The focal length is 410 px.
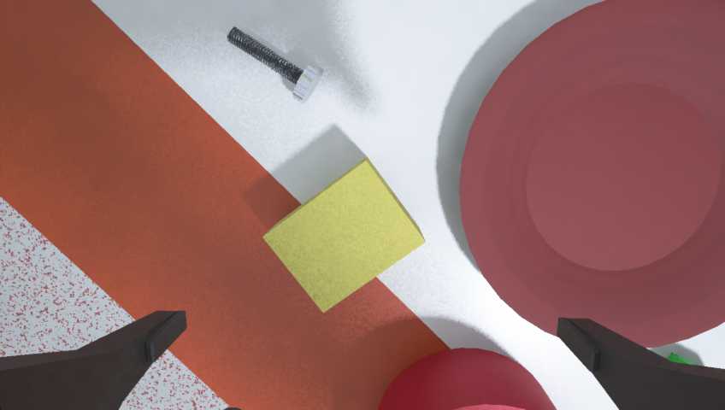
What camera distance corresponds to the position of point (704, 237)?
20.7 centimetres

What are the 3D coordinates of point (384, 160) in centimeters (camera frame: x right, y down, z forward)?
(1.1, -2.3, 21.1)

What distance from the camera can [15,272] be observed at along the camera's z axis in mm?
1042

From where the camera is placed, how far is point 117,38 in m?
0.20

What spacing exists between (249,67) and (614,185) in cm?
19.2

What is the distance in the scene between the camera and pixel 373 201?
185mm

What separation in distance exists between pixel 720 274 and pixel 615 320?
5.5 centimetres

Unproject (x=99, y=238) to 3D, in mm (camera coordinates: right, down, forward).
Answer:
(-143, 18, 223)

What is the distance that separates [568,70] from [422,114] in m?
0.07

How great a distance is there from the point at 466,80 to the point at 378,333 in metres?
0.14

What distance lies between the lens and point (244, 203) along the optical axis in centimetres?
21.7

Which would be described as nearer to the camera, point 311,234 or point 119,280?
point 311,234

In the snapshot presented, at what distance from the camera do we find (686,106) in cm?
19.8

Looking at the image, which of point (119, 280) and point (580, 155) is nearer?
point (580, 155)

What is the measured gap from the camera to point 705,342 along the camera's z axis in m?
0.22

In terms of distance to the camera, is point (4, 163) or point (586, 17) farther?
point (4, 163)

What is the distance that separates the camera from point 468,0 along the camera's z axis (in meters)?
0.20
